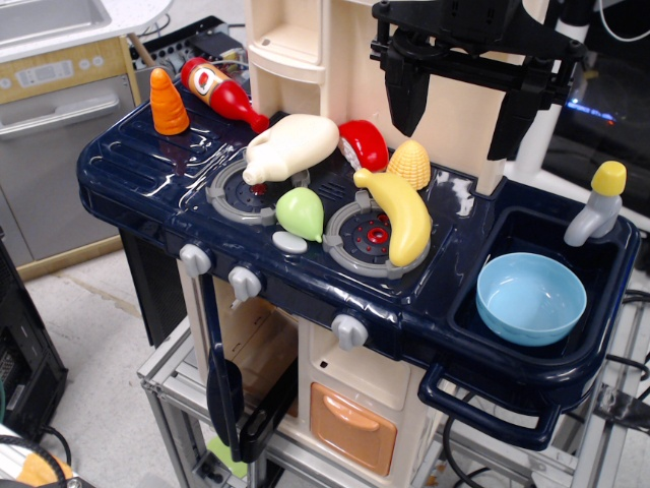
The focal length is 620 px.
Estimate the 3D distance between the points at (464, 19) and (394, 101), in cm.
6.1
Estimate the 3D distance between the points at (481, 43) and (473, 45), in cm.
0.4
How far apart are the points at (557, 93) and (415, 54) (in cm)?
7.1
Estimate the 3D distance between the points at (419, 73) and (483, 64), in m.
0.039
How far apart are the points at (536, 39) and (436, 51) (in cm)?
5.0
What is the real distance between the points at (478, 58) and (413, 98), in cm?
4.2
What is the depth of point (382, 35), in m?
0.316
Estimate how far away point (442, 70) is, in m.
0.314
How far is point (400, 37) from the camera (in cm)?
31.1
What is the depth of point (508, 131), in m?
0.314
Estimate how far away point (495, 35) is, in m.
0.281
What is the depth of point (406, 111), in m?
0.332
